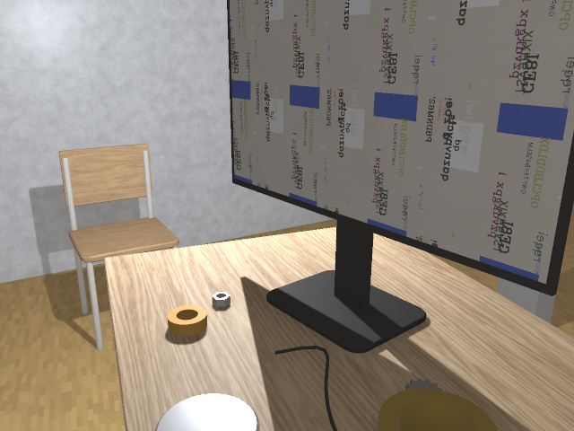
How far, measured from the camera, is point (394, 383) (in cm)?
63.0

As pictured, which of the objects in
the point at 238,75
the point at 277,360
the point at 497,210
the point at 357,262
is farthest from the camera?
the point at 238,75

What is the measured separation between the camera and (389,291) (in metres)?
0.871

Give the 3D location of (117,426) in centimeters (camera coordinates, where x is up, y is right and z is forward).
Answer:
(-76.9, -61.9, 183.9)

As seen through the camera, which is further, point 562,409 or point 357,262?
point 357,262

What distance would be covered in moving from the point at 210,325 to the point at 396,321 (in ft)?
0.917

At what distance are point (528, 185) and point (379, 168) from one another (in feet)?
0.671

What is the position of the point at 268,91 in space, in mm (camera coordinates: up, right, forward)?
(208, -31, 846)

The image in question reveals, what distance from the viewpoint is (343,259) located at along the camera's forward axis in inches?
31.39

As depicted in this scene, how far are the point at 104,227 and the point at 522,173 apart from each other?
229.8 cm

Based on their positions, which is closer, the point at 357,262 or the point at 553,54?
the point at 553,54

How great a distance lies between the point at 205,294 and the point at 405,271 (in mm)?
373

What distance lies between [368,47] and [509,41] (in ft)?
0.637

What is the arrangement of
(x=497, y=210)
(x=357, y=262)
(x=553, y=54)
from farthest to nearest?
(x=357, y=262)
(x=497, y=210)
(x=553, y=54)

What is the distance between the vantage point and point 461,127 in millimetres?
583

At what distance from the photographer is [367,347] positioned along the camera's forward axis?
0.692 m

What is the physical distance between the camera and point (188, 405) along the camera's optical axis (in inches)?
15.75

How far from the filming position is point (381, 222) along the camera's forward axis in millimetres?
707

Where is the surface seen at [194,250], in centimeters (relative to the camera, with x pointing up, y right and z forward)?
(-7.1, -19.2, 104.6)

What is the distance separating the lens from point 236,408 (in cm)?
39.7

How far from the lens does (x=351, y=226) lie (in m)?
0.770

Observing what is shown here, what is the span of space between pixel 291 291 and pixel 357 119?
0.310 meters
